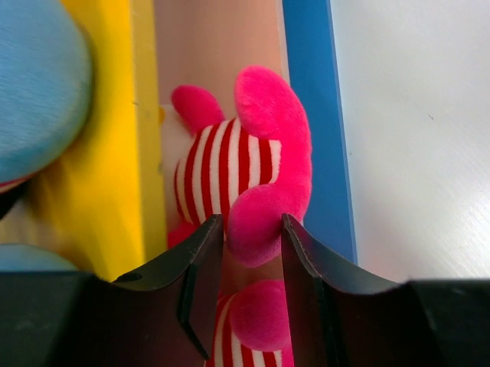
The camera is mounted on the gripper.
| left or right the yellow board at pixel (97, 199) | left |
